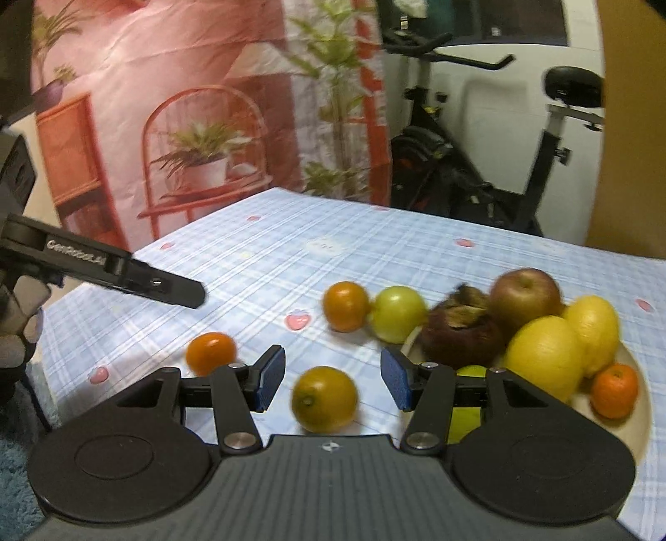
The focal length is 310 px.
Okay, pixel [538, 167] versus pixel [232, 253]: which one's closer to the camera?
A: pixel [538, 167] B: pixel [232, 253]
B: pixel [232, 253]
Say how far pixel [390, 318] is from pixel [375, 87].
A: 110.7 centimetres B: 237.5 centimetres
A: 110.7 centimetres
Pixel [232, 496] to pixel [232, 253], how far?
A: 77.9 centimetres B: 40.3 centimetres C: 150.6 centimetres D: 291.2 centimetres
B: 40.3 centimetres
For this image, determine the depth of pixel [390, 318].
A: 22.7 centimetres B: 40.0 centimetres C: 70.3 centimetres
A: 22.7 centimetres
